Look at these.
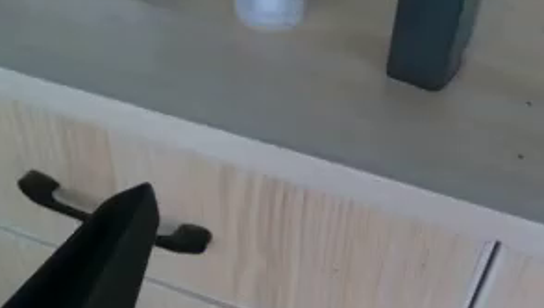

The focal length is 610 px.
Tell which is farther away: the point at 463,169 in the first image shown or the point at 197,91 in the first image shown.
the point at 197,91 in the first image shown
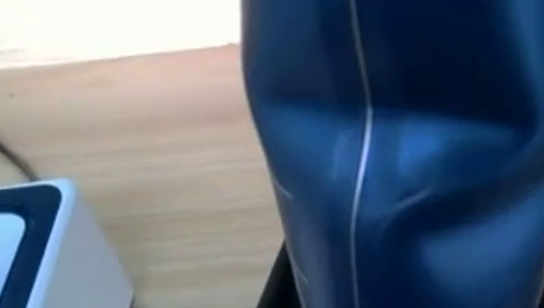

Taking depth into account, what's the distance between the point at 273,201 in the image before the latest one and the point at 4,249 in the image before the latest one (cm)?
26.9 centimetres
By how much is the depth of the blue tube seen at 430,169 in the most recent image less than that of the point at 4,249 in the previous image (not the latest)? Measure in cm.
44.7 centimetres
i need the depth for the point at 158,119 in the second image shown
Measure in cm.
42.1 centimetres
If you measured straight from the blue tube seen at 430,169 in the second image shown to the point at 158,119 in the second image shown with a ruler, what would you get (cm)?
38.1 centimetres
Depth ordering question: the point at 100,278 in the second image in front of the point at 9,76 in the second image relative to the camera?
yep
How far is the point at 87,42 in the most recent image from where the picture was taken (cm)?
52.2 centimetres
